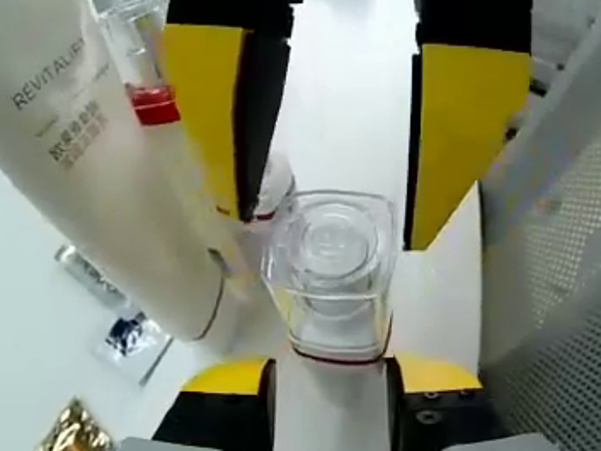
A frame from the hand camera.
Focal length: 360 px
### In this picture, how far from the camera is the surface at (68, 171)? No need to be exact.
0.08 meters

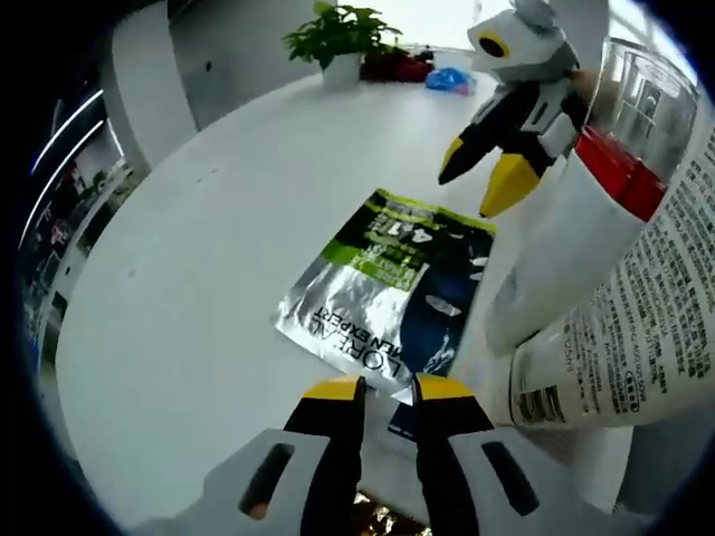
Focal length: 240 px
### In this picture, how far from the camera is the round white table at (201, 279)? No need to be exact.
0.18 meters

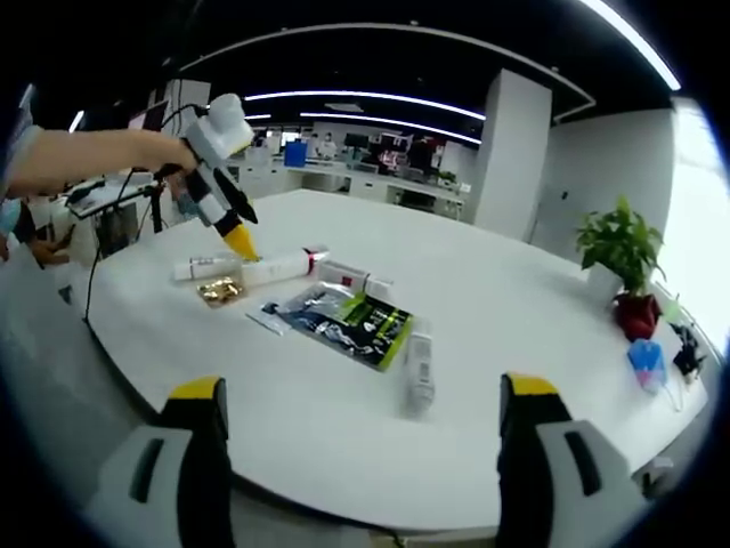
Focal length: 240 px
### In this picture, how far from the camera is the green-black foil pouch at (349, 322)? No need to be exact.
0.30 meters

